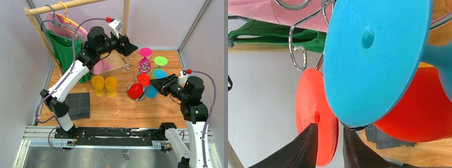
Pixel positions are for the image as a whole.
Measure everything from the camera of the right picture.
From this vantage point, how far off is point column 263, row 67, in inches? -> 35.3 in, roughly.
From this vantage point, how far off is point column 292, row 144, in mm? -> About 103 mm from the camera.
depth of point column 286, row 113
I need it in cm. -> Its depth is about 89.6 cm.
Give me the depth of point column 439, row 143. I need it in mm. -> Looks like 511 mm.
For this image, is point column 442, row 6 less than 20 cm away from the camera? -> no
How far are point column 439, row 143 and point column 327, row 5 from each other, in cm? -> 45.3 cm
